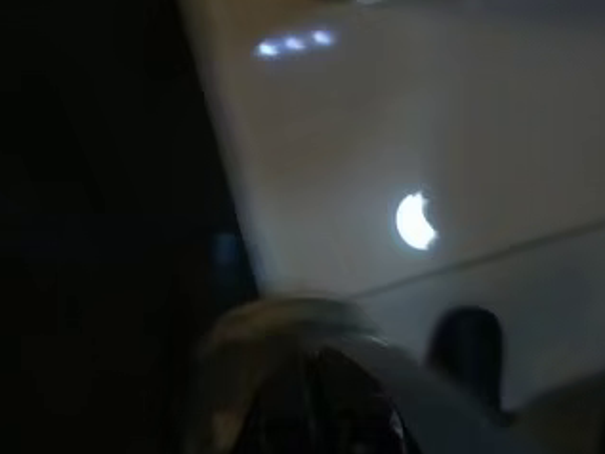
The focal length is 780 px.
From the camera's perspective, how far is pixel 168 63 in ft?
1.995

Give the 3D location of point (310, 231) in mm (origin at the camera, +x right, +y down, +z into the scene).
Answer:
(6, 5, 658)

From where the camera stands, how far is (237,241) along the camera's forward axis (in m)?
0.624

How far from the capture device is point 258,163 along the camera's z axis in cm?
64.8

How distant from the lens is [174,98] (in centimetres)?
61.2

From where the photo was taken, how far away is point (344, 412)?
0.090m

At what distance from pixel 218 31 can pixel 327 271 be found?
0.215 metres

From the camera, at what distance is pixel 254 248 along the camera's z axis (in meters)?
0.636

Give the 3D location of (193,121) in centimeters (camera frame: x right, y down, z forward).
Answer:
(-8.6, -8.2, 61.6)

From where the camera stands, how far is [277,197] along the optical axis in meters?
0.652

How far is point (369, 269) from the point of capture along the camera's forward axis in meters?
0.669

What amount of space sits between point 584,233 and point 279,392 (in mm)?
687

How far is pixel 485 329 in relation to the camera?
0.688 metres

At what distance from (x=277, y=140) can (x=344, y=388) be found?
564 mm

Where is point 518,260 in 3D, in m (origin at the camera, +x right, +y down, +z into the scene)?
(0.193, 0.031, 0.708)
